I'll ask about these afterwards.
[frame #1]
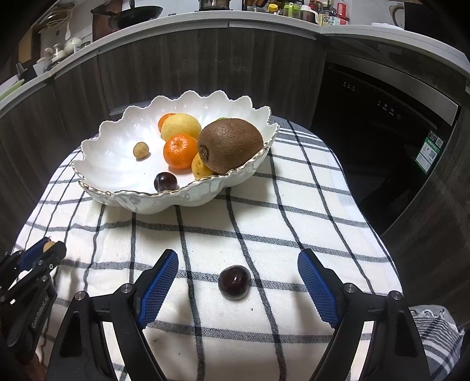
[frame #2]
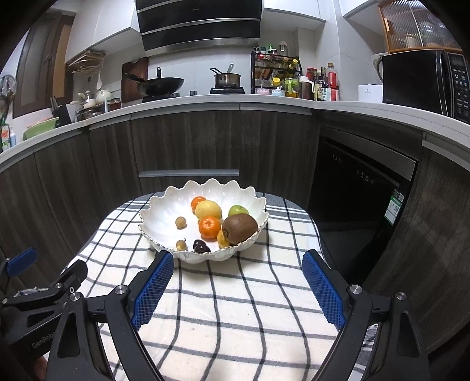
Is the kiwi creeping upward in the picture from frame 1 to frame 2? no
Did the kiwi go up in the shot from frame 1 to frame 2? no
